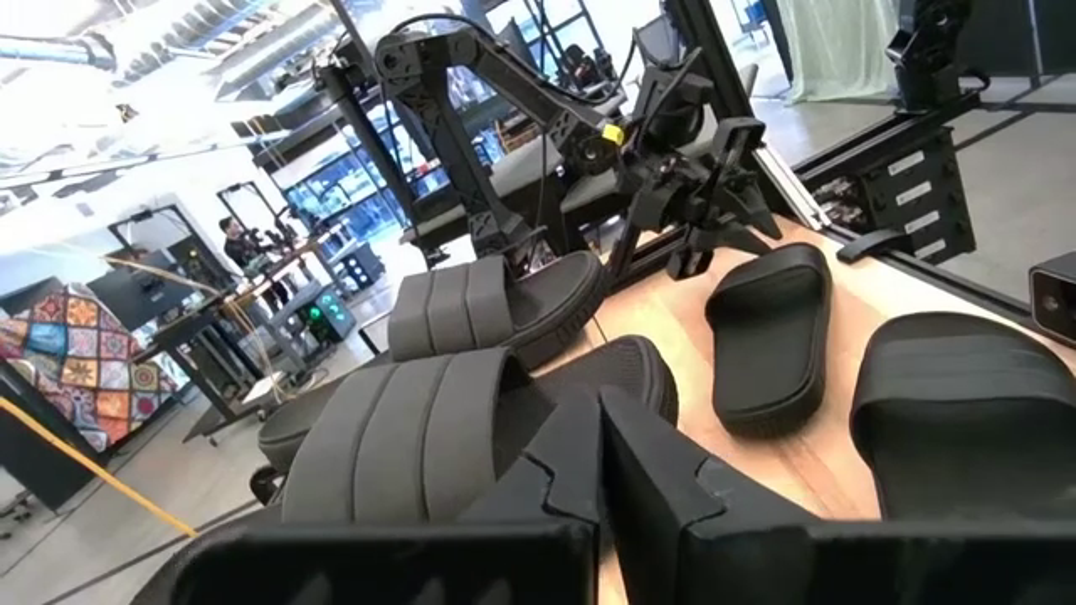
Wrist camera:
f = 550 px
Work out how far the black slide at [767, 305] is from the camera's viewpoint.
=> 47.3 centimeters.
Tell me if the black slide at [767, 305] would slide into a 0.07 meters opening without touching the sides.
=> No.
